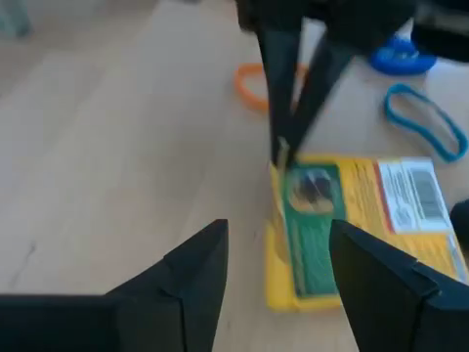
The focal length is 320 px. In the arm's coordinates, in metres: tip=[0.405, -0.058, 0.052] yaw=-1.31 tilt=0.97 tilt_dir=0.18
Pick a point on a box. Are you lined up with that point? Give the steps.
Box: at (379, 194)
Going straight down, the gripper lands at: (256, 283)
Error right in the image ~ 0.059 m
Error up in the image ~ 0.037 m
Image right, in the arm's axes = (cos(yaw), sin(yaw)) = (cos(-1.31), sin(-1.31)) = (0.258, -0.966)
Image up, in the arm's axes = (-sin(yaw), cos(yaw)) = (0.966, 0.258)
Move = error right * image right + error up * image up = 0.059 * (0.258, -0.966) + 0.037 * (0.966, 0.258) = (0.051, -0.047) m
Target = tip + move = (0.405, -0.058) + (0.051, -0.047) = (0.456, -0.105) m
Distance to move = sqrt(0.051**2 + (-0.047)**2) = 0.069 m
Lined up (within 0.02 m)? 0.069 >= 0.02, so no
